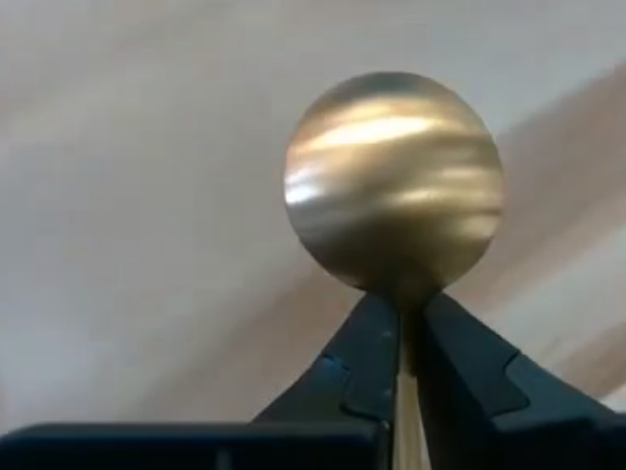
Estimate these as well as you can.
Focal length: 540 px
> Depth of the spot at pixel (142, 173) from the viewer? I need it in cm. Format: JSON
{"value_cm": 14.3}
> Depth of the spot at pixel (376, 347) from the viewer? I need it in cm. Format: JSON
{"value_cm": 7.7}
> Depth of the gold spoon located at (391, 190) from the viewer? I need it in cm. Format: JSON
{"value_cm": 9.2}
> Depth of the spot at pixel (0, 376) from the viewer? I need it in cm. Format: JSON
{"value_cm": 14.3}
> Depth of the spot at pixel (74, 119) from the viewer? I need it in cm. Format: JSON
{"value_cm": 14.0}
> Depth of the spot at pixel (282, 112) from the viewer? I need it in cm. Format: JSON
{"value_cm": 14.5}
